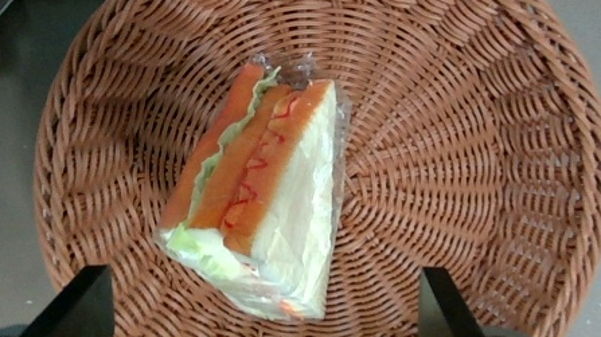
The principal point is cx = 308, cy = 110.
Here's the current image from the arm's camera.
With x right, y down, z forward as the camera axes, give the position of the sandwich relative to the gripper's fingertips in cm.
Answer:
(-0.4, -2.1, 3.8)
